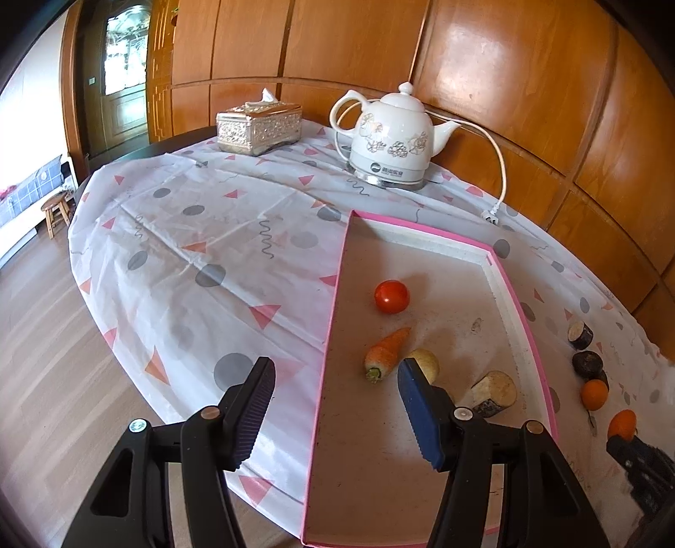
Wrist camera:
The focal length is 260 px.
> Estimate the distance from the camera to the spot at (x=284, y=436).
Approximately 0.15 m.
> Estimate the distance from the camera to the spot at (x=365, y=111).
Approximately 0.37 m.
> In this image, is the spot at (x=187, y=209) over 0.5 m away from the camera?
Nope.
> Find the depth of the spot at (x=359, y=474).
Approximately 0.13 m.
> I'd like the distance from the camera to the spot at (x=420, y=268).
Approximately 0.27 m.
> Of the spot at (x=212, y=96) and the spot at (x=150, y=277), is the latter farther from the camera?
Nope.
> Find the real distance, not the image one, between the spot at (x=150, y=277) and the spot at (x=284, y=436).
Approximately 0.19 m.
